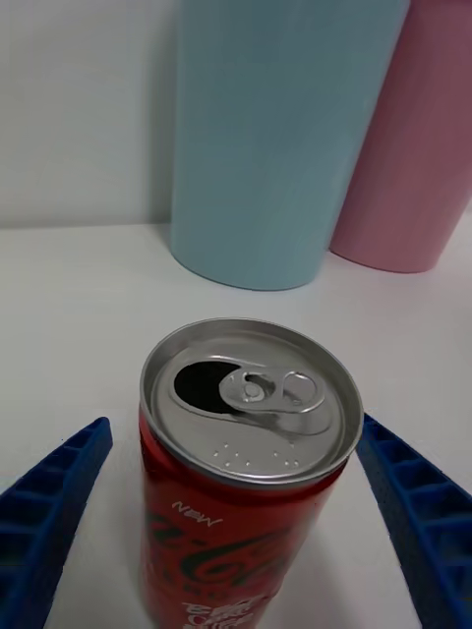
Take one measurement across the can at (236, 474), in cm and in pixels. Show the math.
Physical span ≈ 4.5 cm
Opposite edges: (144, 474), (339, 474)
Span in the image = 339 - 144 = 195 px
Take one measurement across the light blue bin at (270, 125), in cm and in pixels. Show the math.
Physical span ≈ 13.9 cm
Opposite edges: (176, 138), (360, 146)
Span in the image = √((360 - 176)² + (146 - 138)²) = 184 px
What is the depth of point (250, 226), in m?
0.292
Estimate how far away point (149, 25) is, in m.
0.314
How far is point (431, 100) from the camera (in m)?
0.304
